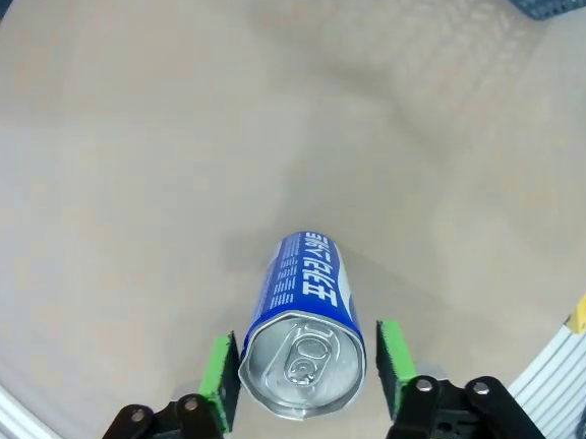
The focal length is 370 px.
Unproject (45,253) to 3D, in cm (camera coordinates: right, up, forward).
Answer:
(-22.0, -2.7, 27.5)

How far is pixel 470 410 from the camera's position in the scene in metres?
0.089

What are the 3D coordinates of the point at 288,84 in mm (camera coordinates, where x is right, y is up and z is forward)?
(-3, 93, 242)

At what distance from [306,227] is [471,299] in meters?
0.144

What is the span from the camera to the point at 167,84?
0.803ft

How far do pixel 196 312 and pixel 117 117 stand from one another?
0.537ft

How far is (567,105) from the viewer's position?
23.0cm

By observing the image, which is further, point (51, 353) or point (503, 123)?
point (51, 353)

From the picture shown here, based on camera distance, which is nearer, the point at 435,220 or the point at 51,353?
the point at 435,220

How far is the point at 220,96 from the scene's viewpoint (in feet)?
0.804

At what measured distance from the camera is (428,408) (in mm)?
88

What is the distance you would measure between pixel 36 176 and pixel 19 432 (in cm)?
34.2

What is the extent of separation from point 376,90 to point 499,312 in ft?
0.660

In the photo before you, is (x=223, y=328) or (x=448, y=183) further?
(x=223, y=328)

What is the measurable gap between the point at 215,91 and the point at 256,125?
0.127 feet

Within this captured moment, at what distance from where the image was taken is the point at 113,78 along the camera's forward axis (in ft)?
0.803

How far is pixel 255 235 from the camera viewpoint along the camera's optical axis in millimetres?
263

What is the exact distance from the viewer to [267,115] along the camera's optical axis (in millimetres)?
246

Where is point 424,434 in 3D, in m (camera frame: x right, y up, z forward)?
(0.034, -0.054, 0.078)

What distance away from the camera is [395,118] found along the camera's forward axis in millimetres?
242
